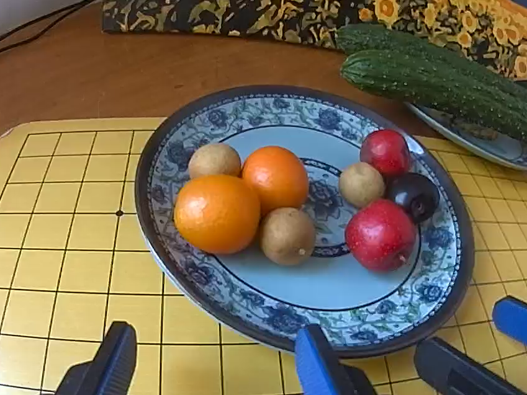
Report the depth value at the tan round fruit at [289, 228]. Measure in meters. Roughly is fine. Approximately 0.15 meters
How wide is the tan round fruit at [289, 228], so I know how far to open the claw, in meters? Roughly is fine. Approximately 0.02 meters
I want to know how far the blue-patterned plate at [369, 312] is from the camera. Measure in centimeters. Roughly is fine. Approximately 15 centimeters
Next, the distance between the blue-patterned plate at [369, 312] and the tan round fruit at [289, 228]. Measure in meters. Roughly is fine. Approximately 0.05 meters
